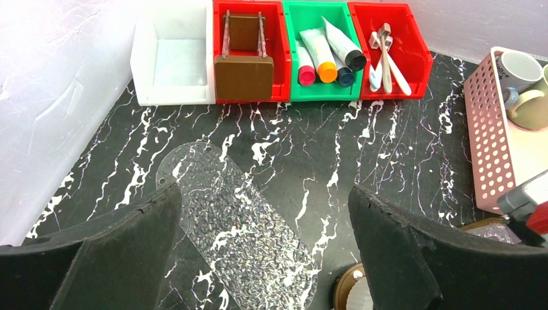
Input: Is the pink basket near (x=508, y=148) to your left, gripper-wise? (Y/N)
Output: N
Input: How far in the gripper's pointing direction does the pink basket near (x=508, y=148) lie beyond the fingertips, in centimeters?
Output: 17.7 centimeters
